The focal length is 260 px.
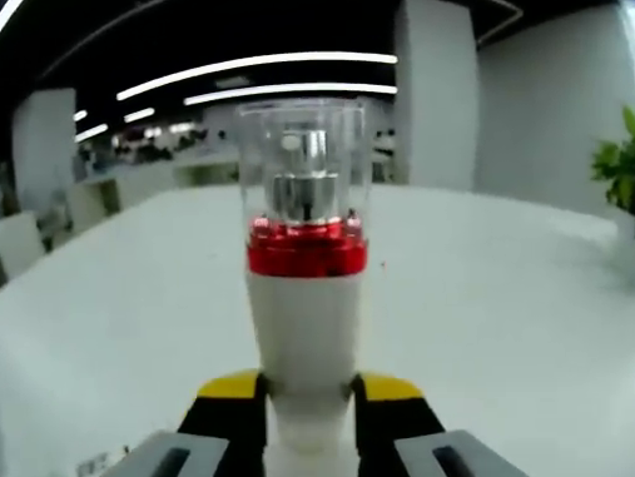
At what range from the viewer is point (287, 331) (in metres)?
0.076

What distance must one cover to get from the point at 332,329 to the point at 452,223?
51.7 cm

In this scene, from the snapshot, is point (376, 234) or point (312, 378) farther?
point (376, 234)

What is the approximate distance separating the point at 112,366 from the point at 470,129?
2.940m

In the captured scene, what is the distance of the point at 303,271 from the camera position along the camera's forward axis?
71 millimetres

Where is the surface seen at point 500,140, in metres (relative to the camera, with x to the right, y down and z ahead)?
(2.284, -1.265, 2.584)

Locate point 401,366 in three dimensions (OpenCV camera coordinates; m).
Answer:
(0.066, 0.098, 0.181)

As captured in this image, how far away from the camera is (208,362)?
18.3cm

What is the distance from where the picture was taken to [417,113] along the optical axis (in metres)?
2.227

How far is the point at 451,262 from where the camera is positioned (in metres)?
0.345

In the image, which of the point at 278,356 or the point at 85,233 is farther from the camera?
the point at 85,233

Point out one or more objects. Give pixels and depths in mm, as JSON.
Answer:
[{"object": "white bottle", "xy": [306, 321], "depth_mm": 75}, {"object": "white table", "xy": [517, 333], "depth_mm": 197}]

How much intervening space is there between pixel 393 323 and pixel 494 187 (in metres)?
3.475

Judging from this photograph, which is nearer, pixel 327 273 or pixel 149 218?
pixel 327 273

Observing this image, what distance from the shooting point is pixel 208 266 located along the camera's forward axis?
338mm

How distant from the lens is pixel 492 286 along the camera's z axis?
282mm

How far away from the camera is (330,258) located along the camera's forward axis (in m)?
0.071

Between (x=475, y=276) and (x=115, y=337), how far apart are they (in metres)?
0.428
